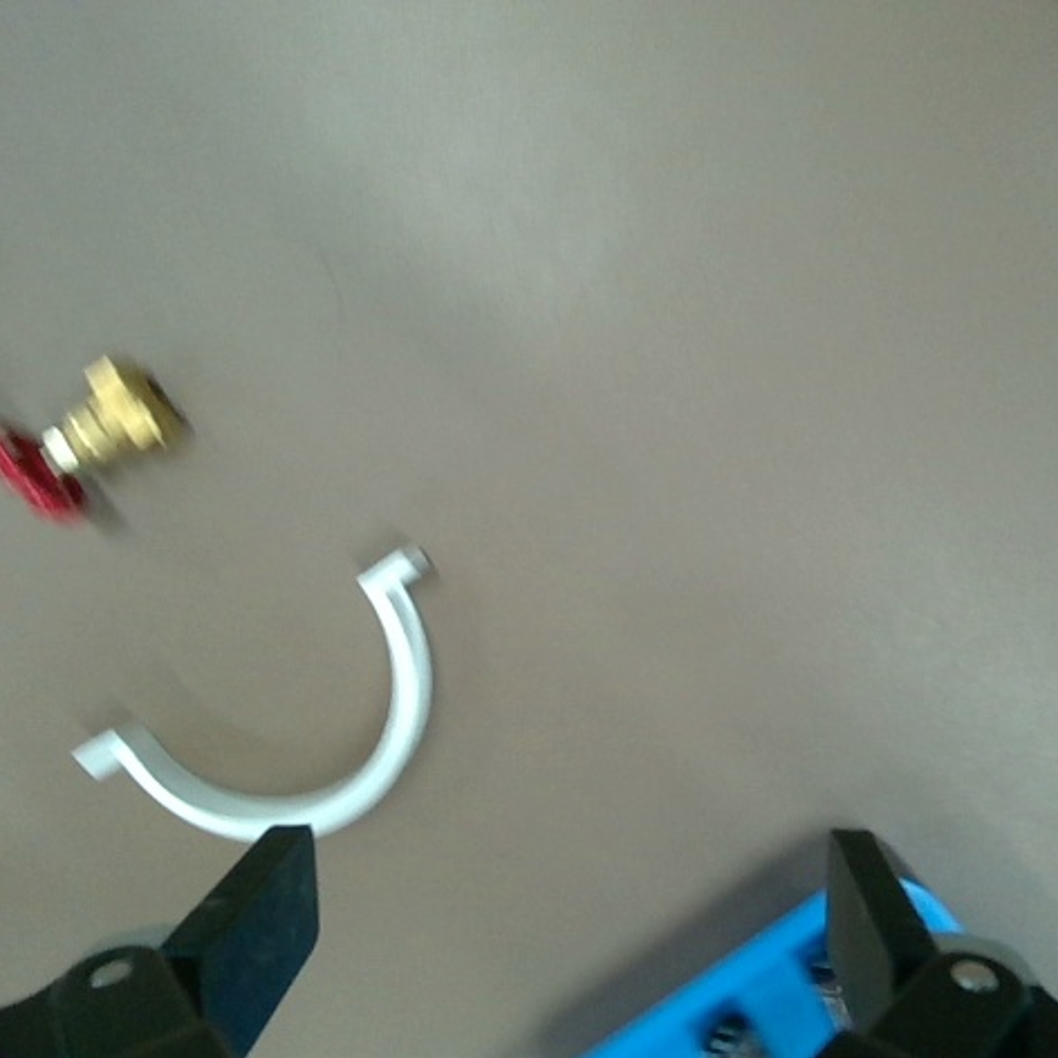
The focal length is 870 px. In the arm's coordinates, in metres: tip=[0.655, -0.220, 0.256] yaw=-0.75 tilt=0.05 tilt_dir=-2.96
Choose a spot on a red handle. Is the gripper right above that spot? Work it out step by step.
Red handle: pixel (36, 474)
Where the gripper would land: (622, 605)
Offset right in the image ≈ -0.263 m
Offset up in the image ≈ 0.071 m
Image right, in the arm's axes = (cos(yaw), sin(yaw)) = (cos(-0.75), sin(-0.75)) = (0.732, -0.682)
Image up, in the arm's axes = (-sin(yaw), cos(yaw)) = (0.682, 0.732)
Move = offset right × image right + offset up × image up = -0.263 × (0.732, -0.682) + 0.071 × (0.682, 0.732) = (-0.144, 0.231) m
New position = tip + move = (0.655, -0.220) + (-0.144, 0.231) = (0.511, 0.011) m
Length of the move = √((-0.144)² + 0.231²) = 0.272 m
Lined up (within 0.02 m)? 0.272 ≥ 0.02, so no
